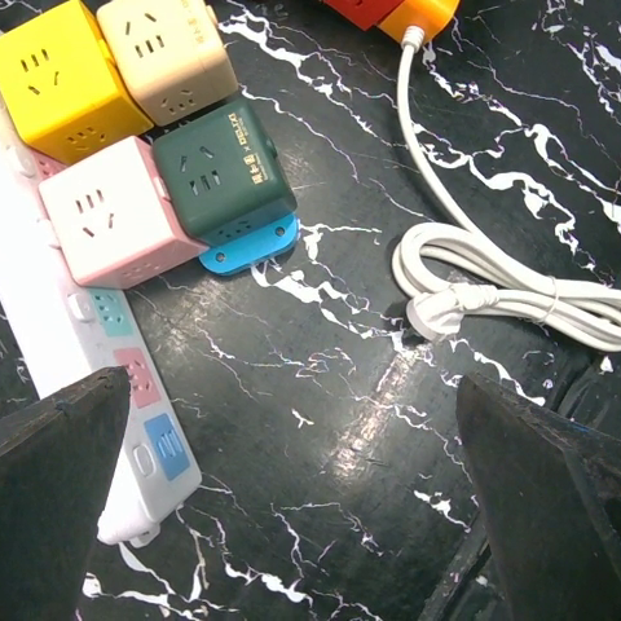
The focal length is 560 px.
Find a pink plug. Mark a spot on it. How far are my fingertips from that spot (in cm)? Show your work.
Where the fingertips would meet: at (290, 382), depth: about 14.9 cm
Pink plug: at (124, 239), depth: about 28.2 cm
Forward = object depth - fingertip depth = 28.2 - 14.9 = 13.3 cm
Right of the fingertips: about -8.6 cm
Down from the fingertips: about -5.6 cm
Distance = sqrt(forward^2 + right^2 + down^2) = sqrt(13.3^2 + (-8.6)^2 + (-5.6)^2) = 16.8 cm
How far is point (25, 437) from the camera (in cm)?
9.6
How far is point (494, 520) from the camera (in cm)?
12.0
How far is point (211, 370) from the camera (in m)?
0.354
